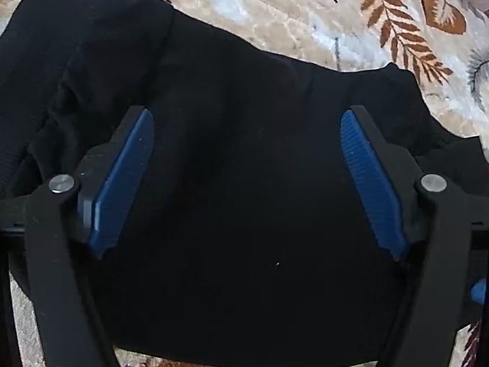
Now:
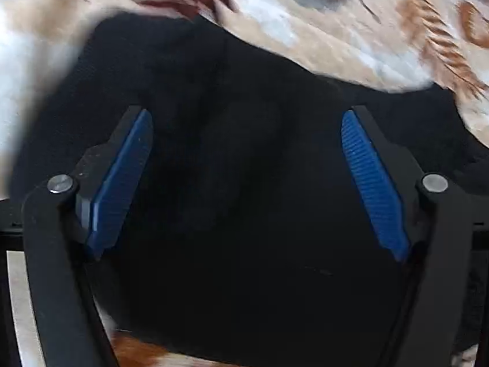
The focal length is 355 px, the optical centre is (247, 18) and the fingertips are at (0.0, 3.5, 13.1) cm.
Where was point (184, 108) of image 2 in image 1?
[124, 89]
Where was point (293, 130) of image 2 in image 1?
[241, 112]
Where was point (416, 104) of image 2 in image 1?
[376, 87]
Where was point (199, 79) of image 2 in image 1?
[142, 58]
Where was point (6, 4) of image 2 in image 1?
out of view
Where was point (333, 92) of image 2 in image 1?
[287, 72]
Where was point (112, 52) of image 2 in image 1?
[52, 29]
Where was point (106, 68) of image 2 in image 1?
[45, 45]
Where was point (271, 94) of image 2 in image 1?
[220, 73]
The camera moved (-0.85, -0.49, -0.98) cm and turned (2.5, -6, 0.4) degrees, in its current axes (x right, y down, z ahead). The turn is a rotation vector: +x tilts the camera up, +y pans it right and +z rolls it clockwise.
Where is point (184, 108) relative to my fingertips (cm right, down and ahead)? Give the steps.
In image 1: (124, 89)
Lens distortion: too large to triangulate
Estimated depth: about 15.3 cm
Right of the camera = (x - centre x) * depth / focal length = (184 - 247) * 15.3 / 355 = -2.7 cm
Down from the camera = (y - centre y) * depth / focal length = (108 - 18) * 15.3 / 355 = 3.9 cm
Offset = (right, down, depth) - fingertips = (-2.7, 3.9, 15.3) - (0.0, 3.5, 13.1) = (-2.7, 0.4, 2.2) cm
Between the fingers? no
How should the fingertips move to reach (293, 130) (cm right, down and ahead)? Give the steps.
In image 1: (241, 112)
Lens distortion: too large to triangulate
Estimated depth: about 18.6 cm
Right of the camera: about 2.5 cm
Down from the camera: about 6.1 cm
Offset = (right, down, depth) - fingertips = (2.5, 6.1, 18.6) - (0.0, 3.5, 13.1) = (2.5, 2.6, 5.5) cm
Between the fingers? no
